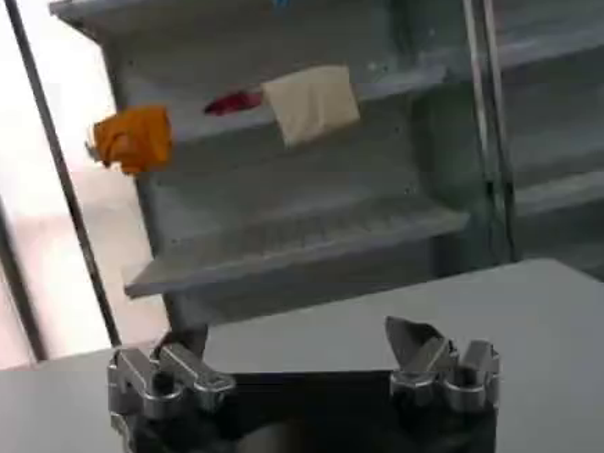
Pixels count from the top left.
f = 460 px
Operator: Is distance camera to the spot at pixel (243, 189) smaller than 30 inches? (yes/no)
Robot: no
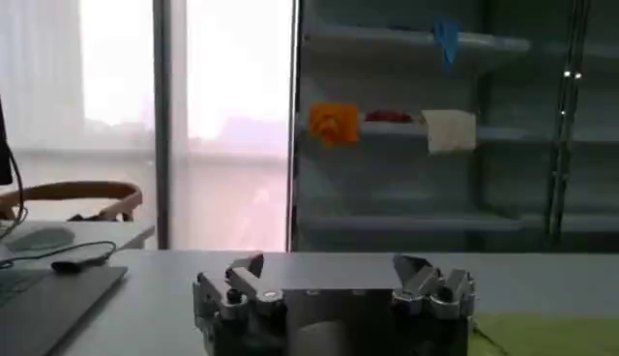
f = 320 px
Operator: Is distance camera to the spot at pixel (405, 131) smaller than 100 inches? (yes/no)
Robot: yes
